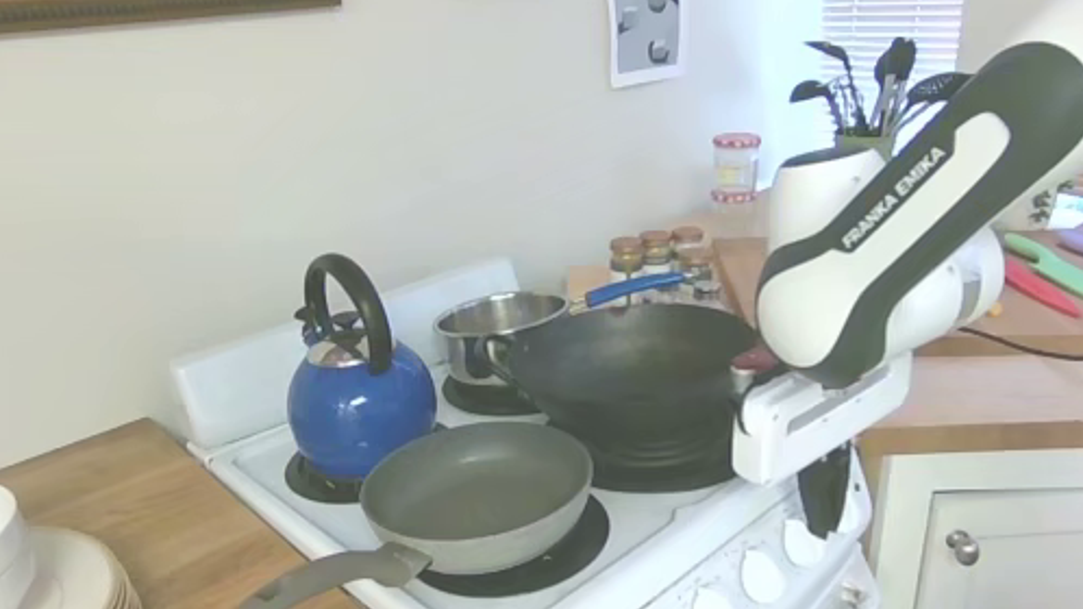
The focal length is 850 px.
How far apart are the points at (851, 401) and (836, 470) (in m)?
0.068
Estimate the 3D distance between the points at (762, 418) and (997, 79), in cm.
31.5
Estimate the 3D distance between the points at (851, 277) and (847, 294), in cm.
1.1
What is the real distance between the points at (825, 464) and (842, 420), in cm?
4.3
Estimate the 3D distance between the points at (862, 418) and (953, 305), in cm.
20.2
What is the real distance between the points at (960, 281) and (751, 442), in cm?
20.1
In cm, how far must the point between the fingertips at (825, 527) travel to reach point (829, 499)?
4.2
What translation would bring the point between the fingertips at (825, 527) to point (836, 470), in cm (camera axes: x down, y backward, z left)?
-5.7, 3.2, 0.2
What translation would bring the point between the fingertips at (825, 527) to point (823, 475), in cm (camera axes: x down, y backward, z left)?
-5.5, 4.2, 1.7
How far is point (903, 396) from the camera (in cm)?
76.9
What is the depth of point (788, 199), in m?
0.645
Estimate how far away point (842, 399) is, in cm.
72.2
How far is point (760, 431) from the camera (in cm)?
67.2
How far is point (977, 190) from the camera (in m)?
0.443
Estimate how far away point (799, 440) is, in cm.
69.7
